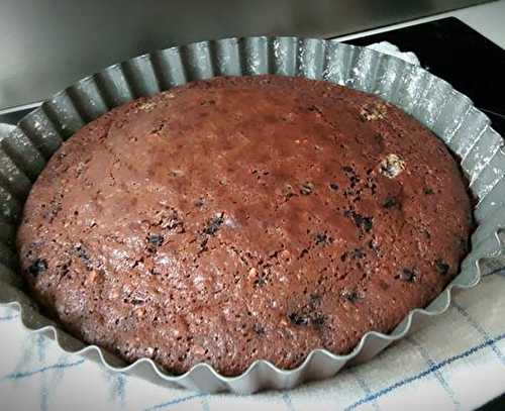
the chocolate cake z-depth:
44 cm
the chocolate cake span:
24 cm
